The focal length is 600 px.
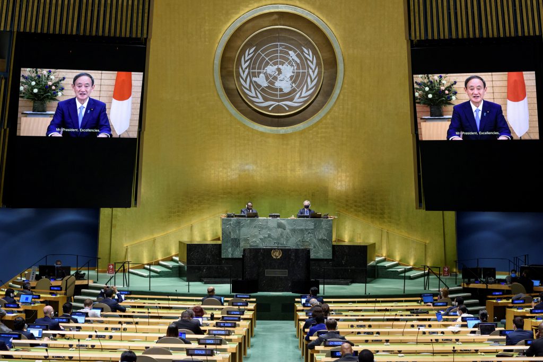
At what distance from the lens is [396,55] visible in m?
17.2

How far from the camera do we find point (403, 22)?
1716cm

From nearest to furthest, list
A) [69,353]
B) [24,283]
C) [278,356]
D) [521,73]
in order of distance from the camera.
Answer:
[69,353], [278,356], [24,283], [521,73]

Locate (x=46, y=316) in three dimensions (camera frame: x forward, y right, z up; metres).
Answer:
(8.14, -3.05, -1.85)

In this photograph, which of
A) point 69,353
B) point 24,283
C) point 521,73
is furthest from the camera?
point 521,73

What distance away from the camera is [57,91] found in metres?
15.5

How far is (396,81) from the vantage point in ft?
56.5

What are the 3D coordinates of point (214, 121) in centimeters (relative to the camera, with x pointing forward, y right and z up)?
(1745, -166, 173)

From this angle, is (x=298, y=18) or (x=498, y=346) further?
(x=298, y=18)

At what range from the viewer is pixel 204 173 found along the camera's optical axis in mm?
17406

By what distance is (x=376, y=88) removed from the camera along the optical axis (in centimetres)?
1734

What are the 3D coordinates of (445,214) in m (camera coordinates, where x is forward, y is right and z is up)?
(16.86, 4.91, -0.94)

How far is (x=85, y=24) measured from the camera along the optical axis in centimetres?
1614

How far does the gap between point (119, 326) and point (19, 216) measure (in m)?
10.7

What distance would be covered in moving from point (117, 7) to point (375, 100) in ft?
25.2

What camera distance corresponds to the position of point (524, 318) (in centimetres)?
1002

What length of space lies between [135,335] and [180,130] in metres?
10.7

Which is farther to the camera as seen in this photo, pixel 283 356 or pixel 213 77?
pixel 213 77

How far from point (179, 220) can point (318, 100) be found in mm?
5360

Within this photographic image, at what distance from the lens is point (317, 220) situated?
576 inches

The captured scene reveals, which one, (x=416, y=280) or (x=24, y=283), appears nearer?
(x=24, y=283)

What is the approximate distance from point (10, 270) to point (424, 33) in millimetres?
13154

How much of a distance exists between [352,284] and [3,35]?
39.1 feet
